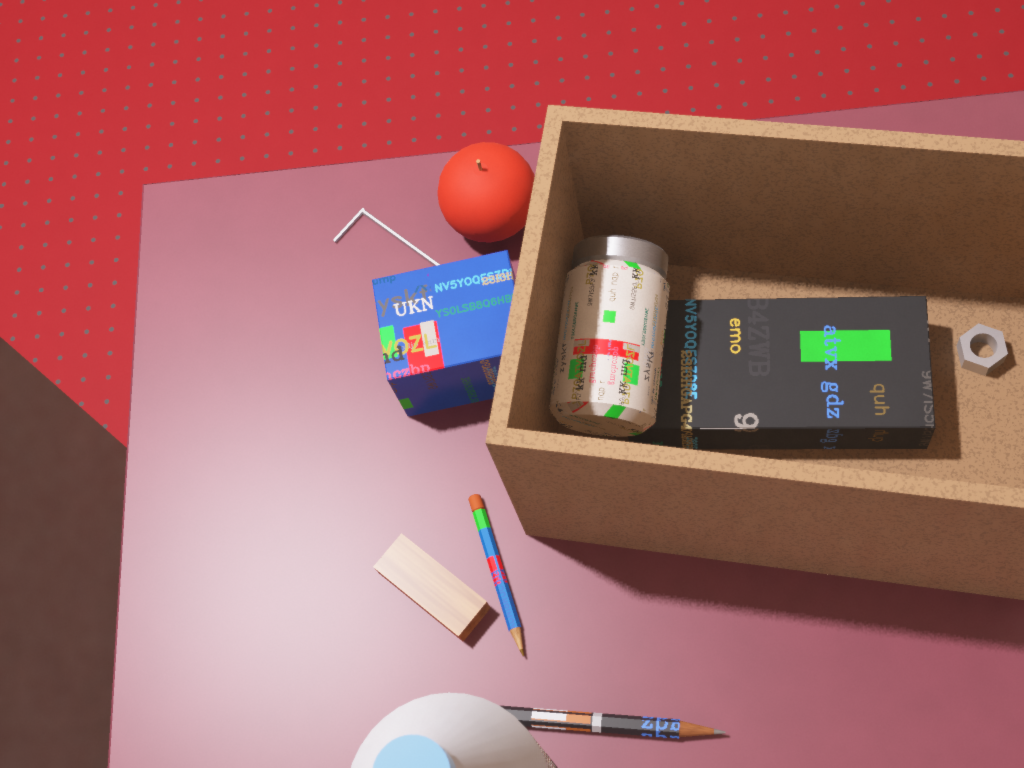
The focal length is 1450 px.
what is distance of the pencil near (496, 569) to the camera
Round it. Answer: 0.88 m
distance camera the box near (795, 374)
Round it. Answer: 0.86 m
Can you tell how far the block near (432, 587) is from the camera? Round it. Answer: 0.87 m
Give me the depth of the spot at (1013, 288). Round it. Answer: 0.89 m
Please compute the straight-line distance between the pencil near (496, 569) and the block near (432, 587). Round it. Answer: 0.04 m
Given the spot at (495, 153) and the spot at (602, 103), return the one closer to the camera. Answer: the spot at (495, 153)
